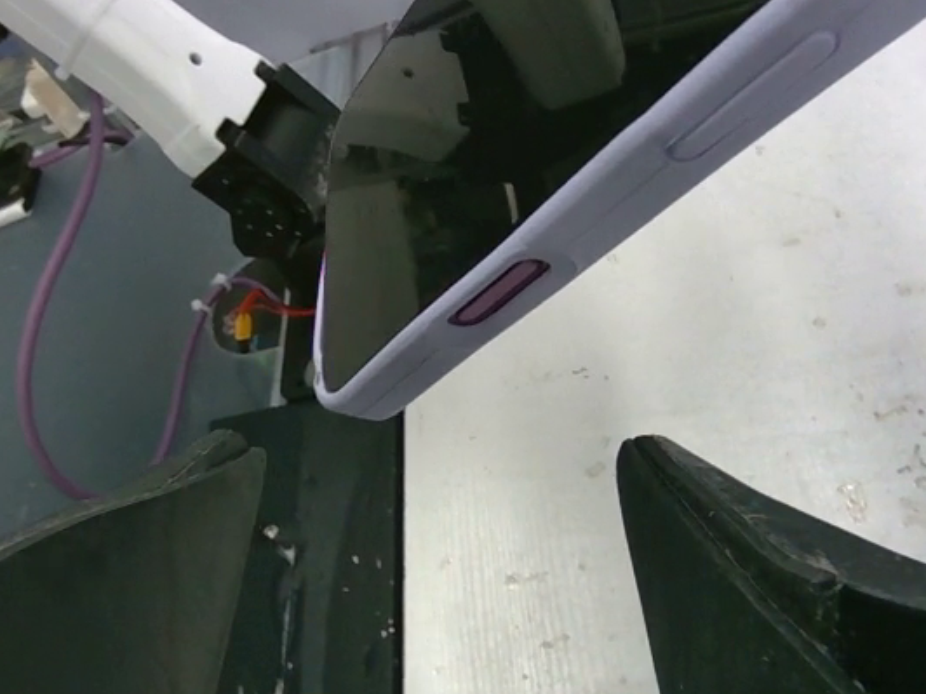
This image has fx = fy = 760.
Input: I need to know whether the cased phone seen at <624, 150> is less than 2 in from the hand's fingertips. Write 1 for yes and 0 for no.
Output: 0
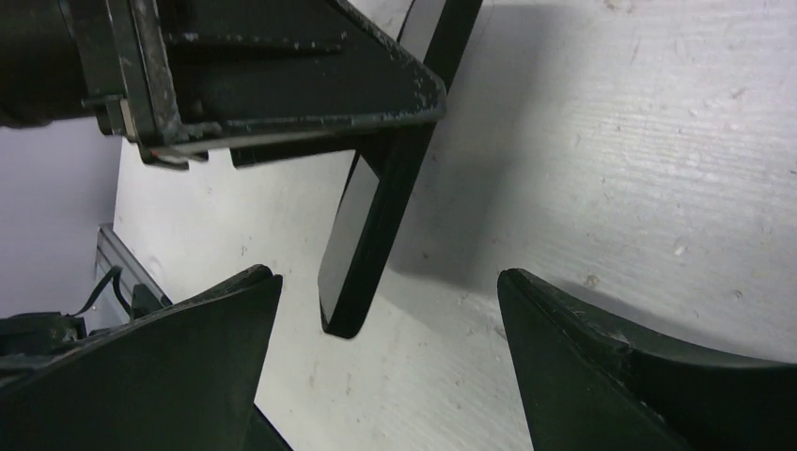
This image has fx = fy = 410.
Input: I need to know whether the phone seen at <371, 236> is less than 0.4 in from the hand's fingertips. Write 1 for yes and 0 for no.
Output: 0
